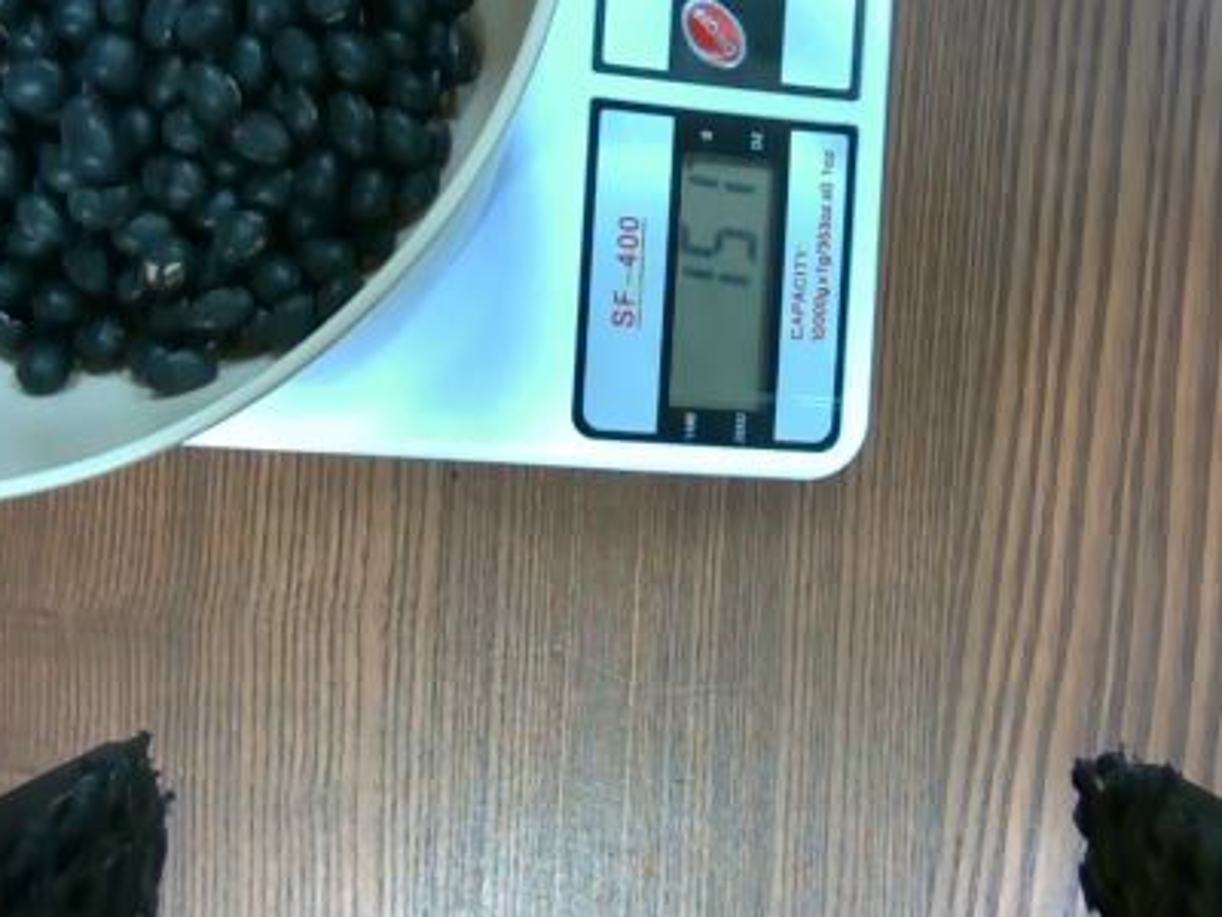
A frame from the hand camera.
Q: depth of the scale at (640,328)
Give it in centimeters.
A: About 20.0 centimeters
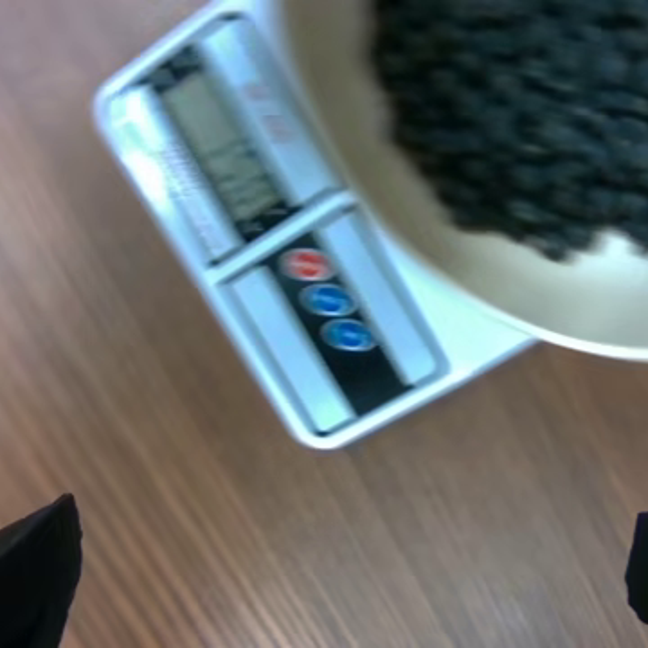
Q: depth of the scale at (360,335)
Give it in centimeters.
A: About 20.5 centimeters
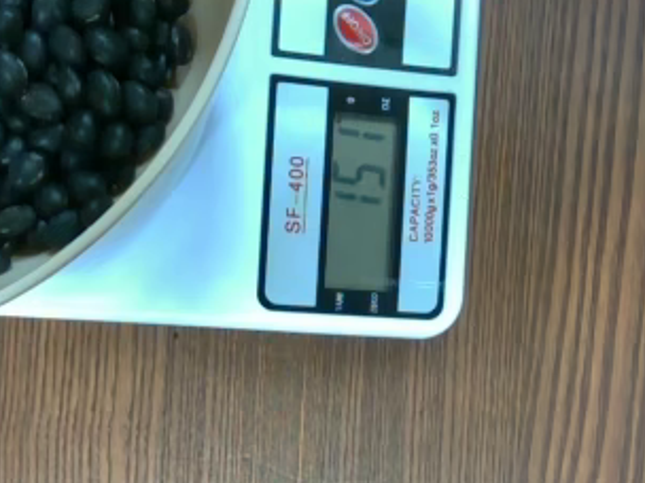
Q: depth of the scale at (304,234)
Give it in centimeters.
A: About 20.0 centimeters
